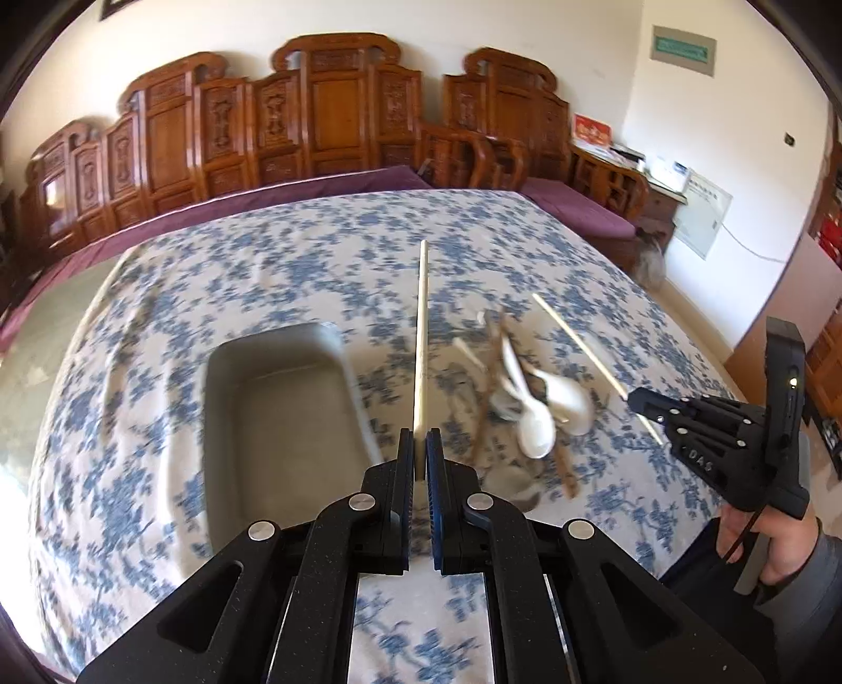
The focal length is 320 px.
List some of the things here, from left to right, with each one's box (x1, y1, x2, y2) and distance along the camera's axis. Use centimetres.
1. purple seat cushion: [0, 166, 432, 356]; 106.6 cm
2. gray plastic tray: [203, 323, 382, 552]; 25.3 cm
3. carved wooden sofa: [443, 47, 648, 270]; 110.6 cm
4. white plastic spoon: [502, 335, 556, 459]; 25.5 cm
5. purple seat cushion: [520, 177, 635, 239]; 96.9 cm
6. white plastic spoon: [523, 361, 595, 436]; 27.7 cm
7. wooden cabinet: [632, 183, 686, 252]; 123.3 cm

